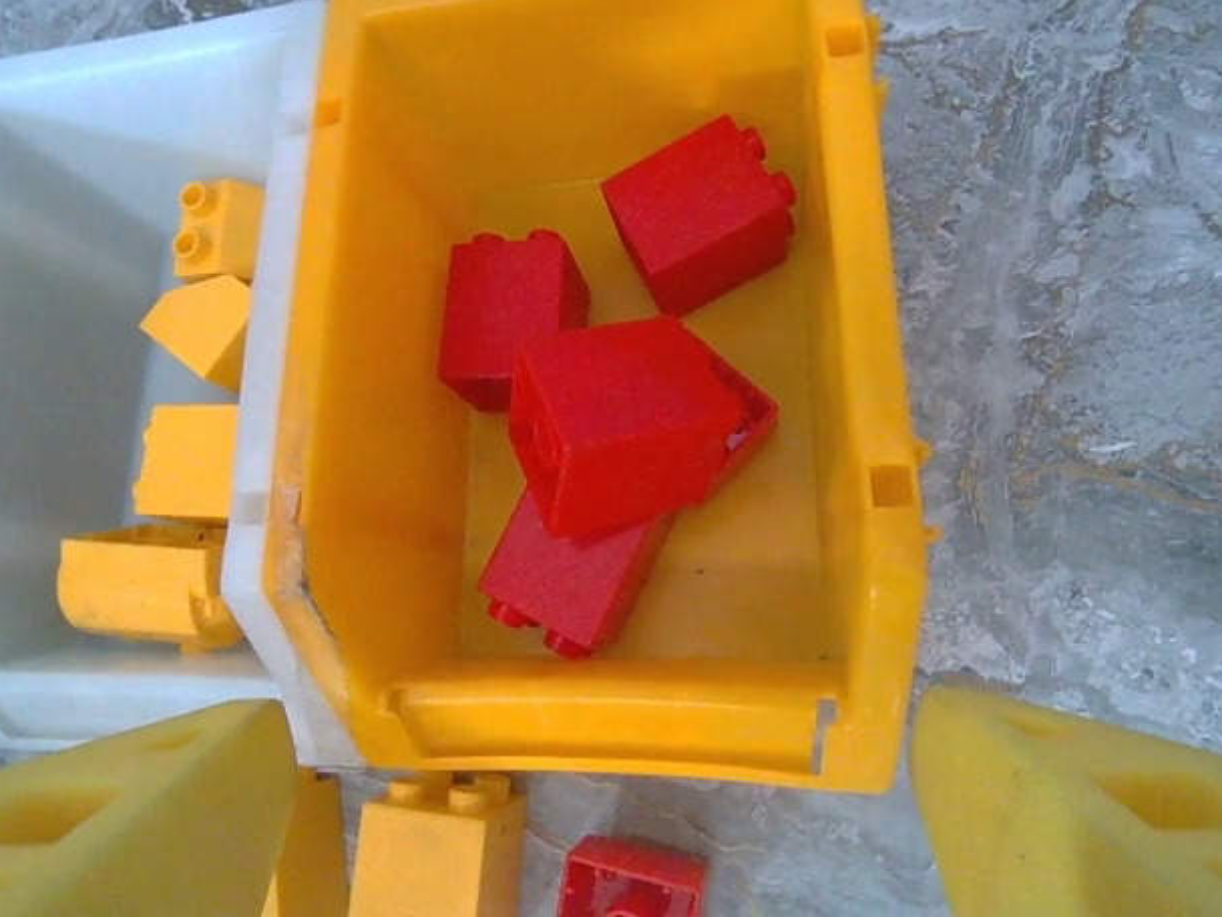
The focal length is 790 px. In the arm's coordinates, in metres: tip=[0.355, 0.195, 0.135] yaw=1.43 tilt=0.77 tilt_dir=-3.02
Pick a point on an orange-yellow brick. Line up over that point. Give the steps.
Orange-yellow brick: pixel (441, 847)
Spot straight below the gripper: (691, 705)
Error right in the picture ≈ -0.061 m
Error up in the picture ≈ -0.031 m
Picture right, in the arm's axes = (cos(yaw), sin(yaw)) = (cos(1.43), sin(1.43)) = (0.140, 0.990)
Picture up, in the arm's axes = (-sin(yaw), cos(yaw)) = (-0.990, 0.140)
Move = error right · picture right + error up · picture up = -0.061 · (0.140, 0.990) + (-0.031) · (-0.990, 0.140) = (0.022, -0.065) m
New position = tip + move = (0.355, 0.195) + (0.022, -0.065) = (0.377, 0.130) m
Distance to move = √(0.022² + (-0.065)²) = 0.069 m
Lined up to begin with (within 0.02 m)? 0.069 ≥ 0.02, so no
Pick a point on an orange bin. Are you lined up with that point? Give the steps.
Orange bin: pixel (485, 93)
Spot straight below the gripper: (691, 705)
Error right in the picture ≈ -0.041 m
Error up in the picture ≈ 0.149 m
Picture right, in the arm's axes = (cos(yaw), sin(yaw)) = (cos(1.43), sin(1.43)) = (0.140, 0.990)
Picture up, in the arm's axes = (-sin(yaw), cos(yaw)) = (-0.990, 0.140)
Move = error right · picture right + error up · picture up = -0.041 · (0.140, 0.990) + 0.149 · (-0.990, 0.140) = (-0.153, -0.020) m
New position = tip + move = (0.355, 0.195) + (-0.153, -0.020) = (0.202, 0.175) m
Distance to move = √((-0.153)² + (-0.020)²) = 0.154 m
Lined up (within 0.02 m)? 0.154 ≥ 0.02, so no
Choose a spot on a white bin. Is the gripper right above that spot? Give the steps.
White bin: pixel (75, 143)
Spot straight below the gripper: (691, 705)
Error right in the picture ≈ -0.167 m
Error up in the picture ≈ 0.156 m
Picture right, in the arm's axes = (cos(yaw), sin(yaw)) = (cos(1.43), sin(1.43)) = (0.140, 0.990)
Picture up, in the arm's axes = (-sin(yaw), cos(yaw)) = (-0.990, 0.140)
Move = error right · picture right + error up · picture up = -0.167 · (0.140, 0.990) + 0.156 · (-0.990, 0.140) = (-0.178, -0.143) m
New position = tip + move = (0.355, 0.195) + (-0.178, -0.143) = (0.177, 0.052) m
Distance to move = √((-0.178)² + (-0.143)²) = 0.228 m
Lined up (within 0.02 m)? 0.228 ≥ 0.02, so no
